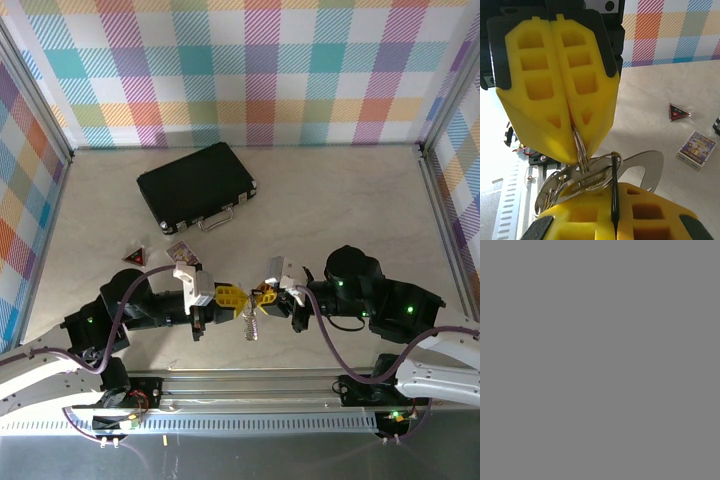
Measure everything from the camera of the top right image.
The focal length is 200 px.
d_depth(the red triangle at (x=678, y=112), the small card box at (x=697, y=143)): 9 centimetres
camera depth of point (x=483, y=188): 41 centimetres
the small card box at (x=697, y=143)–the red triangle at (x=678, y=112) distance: 12 centimetres
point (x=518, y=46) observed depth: 8 centimetres
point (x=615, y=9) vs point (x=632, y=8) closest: Point (x=615, y=9)
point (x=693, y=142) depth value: 45 centimetres
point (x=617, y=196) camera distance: 7 centimetres
